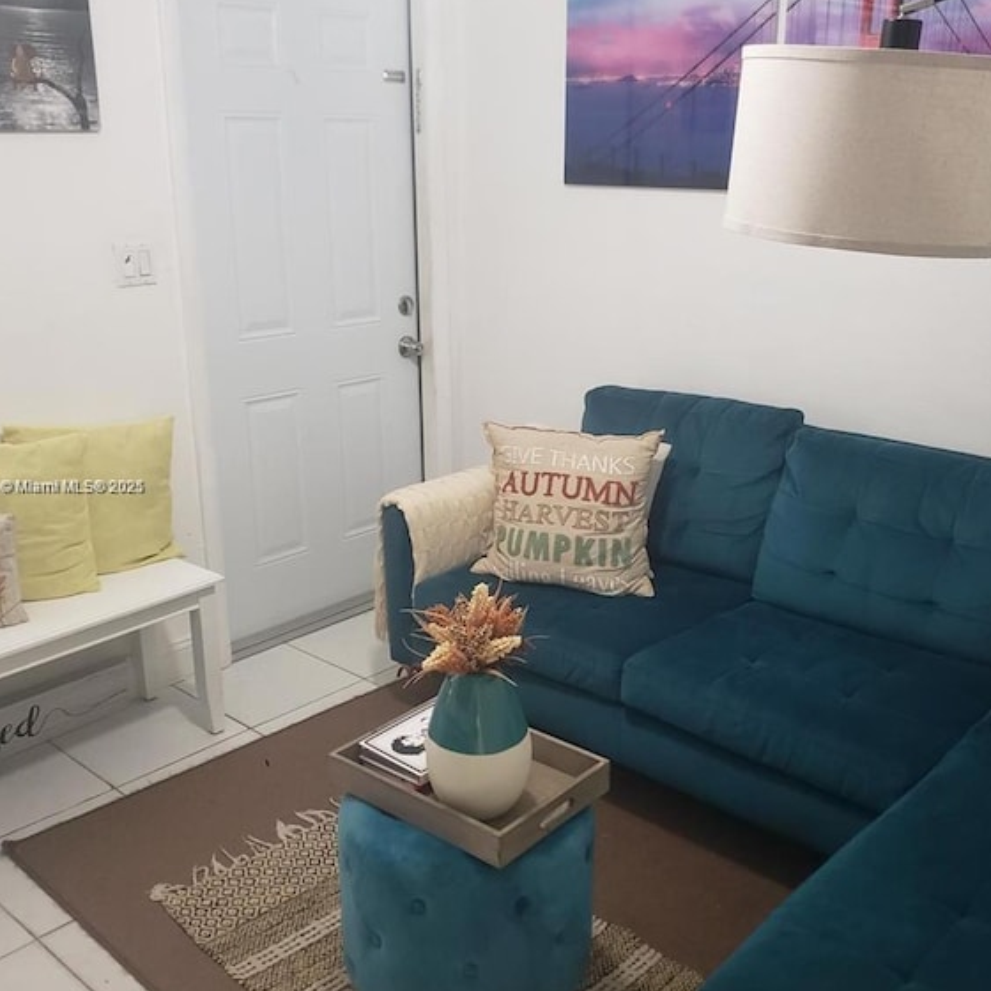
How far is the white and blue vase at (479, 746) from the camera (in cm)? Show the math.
Opposite edges: (483, 672), (482, 820)
Physical size ~ 25.4 cm
Apparent size = sqrt((483 - 482)**2 + (820 - 672)**2) = 148 px
Focal length ~ 1110 px
Distance = focal length * physical size / apparent size = 1110 * 25.4 / 148 = 190.5 cm
